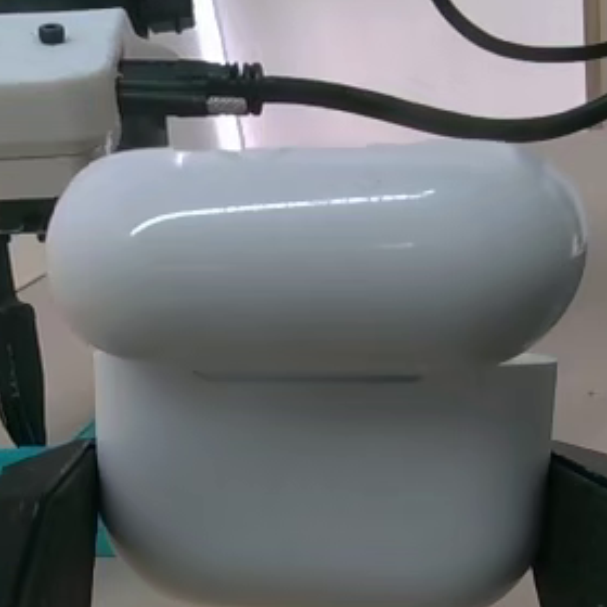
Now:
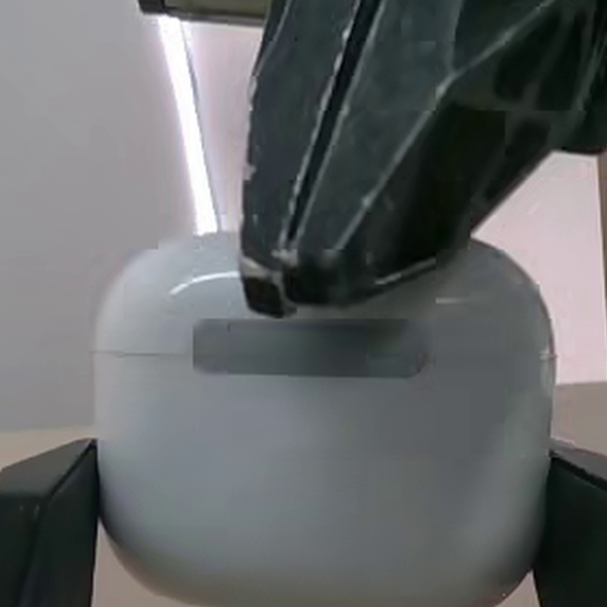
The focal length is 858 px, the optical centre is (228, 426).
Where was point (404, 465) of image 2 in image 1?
moved
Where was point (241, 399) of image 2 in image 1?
moved
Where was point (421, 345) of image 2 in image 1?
moved
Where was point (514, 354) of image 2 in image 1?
moved
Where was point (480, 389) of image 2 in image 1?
moved
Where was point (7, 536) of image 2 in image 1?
on the gripper
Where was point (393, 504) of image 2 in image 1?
moved
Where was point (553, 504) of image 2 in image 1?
on the gripper
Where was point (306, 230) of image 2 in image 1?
moved
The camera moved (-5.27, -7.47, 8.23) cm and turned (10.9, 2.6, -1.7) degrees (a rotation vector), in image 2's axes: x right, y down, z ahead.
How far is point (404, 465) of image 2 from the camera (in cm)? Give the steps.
Match in image 1: it moved, so can't triangulate
Depth ≈ 8.6 cm
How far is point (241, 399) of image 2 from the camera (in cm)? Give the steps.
Match in image 1: it moved, so can't triangulate
Depth ≈ 8.8 cm
